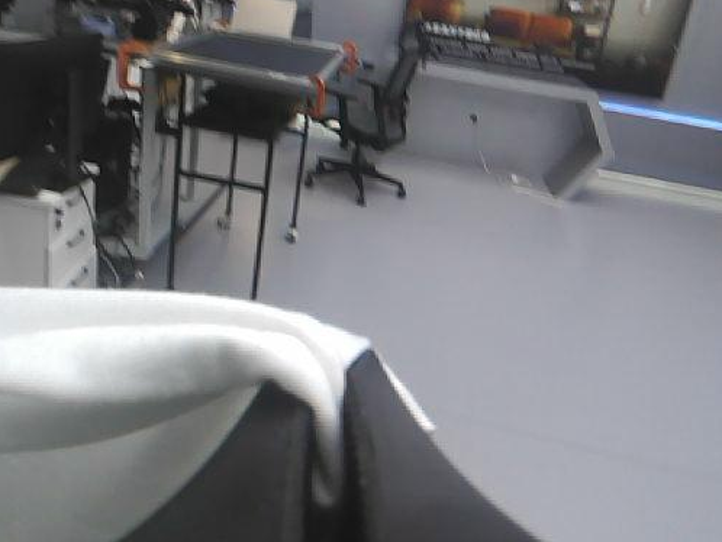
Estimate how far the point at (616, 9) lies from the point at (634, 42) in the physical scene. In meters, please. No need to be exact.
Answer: It's about 0.27 meters.
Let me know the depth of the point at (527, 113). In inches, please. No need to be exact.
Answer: Around 211 inches.
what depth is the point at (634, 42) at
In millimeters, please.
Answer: Roughly 5154 millimeters from the viewpoint.
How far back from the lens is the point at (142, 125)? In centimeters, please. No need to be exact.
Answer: 297 centimeters, roughly.
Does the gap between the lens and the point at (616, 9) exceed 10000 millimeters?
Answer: no
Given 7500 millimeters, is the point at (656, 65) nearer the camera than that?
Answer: yes
